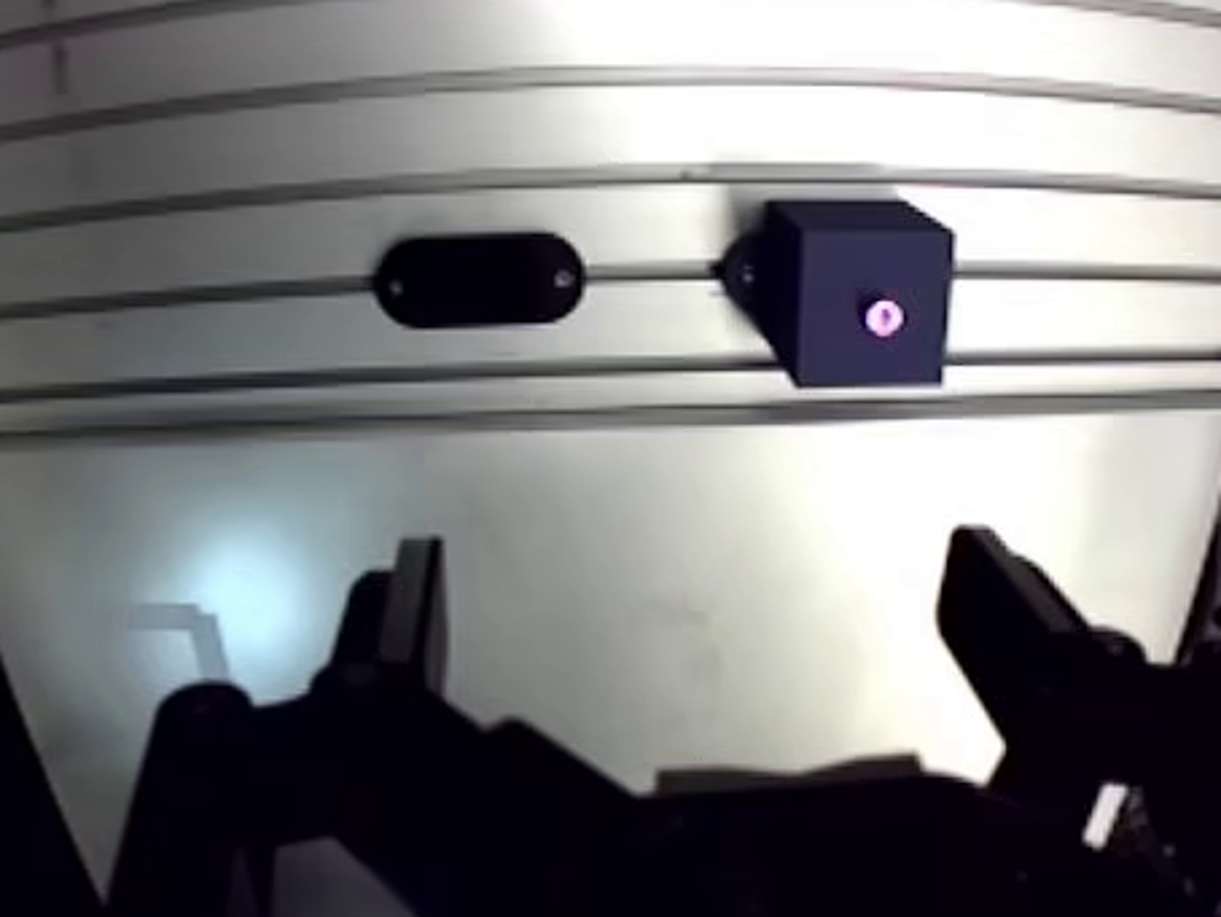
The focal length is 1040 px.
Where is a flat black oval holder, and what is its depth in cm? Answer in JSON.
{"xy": [482, 275], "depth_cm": 50.1}
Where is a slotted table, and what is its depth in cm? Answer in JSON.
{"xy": [324, 162], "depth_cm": 49.3}
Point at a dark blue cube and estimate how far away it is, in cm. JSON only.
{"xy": [861, 289], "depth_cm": 44.2}
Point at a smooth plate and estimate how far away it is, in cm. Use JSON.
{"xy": [595, 501], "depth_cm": 56.1}
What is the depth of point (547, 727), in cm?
62.5
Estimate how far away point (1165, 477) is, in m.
0.542
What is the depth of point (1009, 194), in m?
0.489
